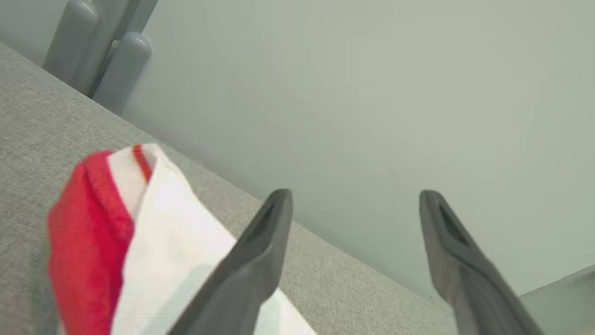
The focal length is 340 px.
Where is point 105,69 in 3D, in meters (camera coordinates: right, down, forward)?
(-0.266, -0.136, 0.506)

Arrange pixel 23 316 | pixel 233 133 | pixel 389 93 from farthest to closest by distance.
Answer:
pixel 233 133 > pixel 389 93 > pixel 23 316

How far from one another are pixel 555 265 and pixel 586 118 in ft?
1.196

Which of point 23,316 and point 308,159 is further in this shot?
point 308,159

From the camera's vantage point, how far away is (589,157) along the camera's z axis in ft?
1.540

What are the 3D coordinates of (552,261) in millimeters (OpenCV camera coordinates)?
(534, 198, 621)

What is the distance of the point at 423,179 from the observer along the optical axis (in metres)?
0.541

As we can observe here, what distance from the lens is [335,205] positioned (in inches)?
23.71

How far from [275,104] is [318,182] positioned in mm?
156

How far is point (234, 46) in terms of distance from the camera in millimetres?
456

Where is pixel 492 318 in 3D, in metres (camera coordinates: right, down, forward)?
(0.038, 0.030, 0.059)

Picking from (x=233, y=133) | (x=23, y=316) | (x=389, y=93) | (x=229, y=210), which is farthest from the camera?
(x=233, y=133)

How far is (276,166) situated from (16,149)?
16.10 inches

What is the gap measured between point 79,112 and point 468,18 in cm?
40.5

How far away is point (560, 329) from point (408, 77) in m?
2.110

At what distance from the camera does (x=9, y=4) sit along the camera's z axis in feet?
1.478

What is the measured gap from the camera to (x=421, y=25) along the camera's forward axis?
40.1cm

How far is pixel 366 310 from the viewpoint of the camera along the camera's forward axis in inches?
10.02

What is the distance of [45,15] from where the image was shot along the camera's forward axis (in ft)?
1.492

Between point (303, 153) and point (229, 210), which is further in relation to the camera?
point (303, 153)

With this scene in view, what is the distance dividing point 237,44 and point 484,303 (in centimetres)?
44.8

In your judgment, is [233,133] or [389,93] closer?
[389,93]

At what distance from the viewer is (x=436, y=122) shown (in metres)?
0.477
